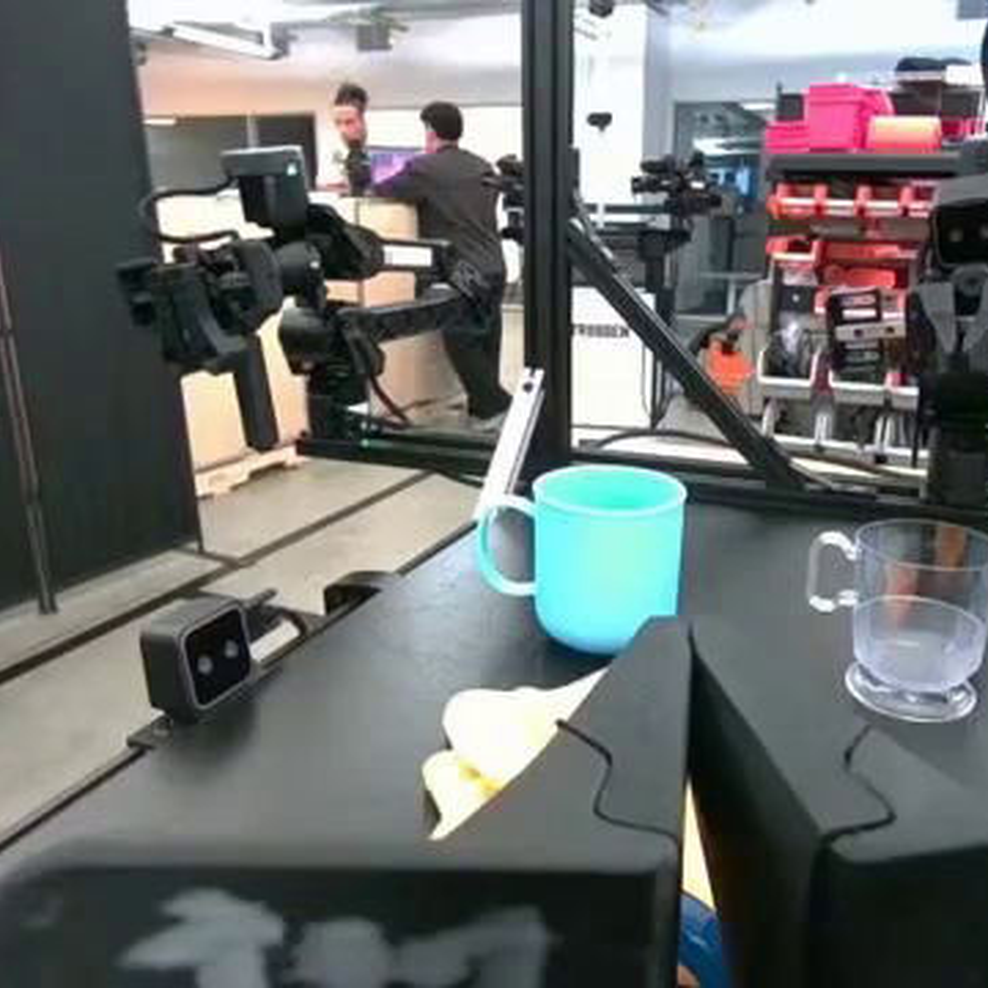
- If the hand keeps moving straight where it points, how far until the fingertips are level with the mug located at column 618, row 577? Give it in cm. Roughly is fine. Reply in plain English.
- About 35 cm.
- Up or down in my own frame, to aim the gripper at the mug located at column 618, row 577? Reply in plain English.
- It's down.
